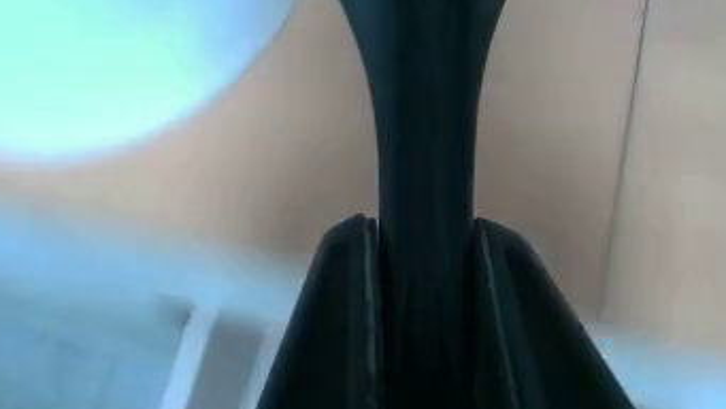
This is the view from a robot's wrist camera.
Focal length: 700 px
[request] depth of the point at (x=678, y=316)
Measure in mm. Use a full sentence.
[reply] The camera sees the point at (x=678, y=316) at a depth of 190 millimeters.
[request] depth of the point at (x=701, y=339)
Measure in mm. Use a full sentence.
[reply] The camera sees the point at (x=701, y=339) at a depth of 188 millimeters.
[request] depth of the point at (x=47, y=354)
Measure in mm. Use a full sentence.
[reply] The camera sees the point at (x=47, y=354) at a depth of 1011 millimeters.
[request] depth of the point at (x=663, y=277)
Measure in mm. Use a full sentence.
[reply] The camera sees the point at (x=663, y=277) at a depth of 194 millimeters.
[request] depth of the point at (x=196, y=54)
Measure in mm. Use a full sentence.
[reply] The camera sees the point at (x=196, y=54) at a depth of 227 millimeters.
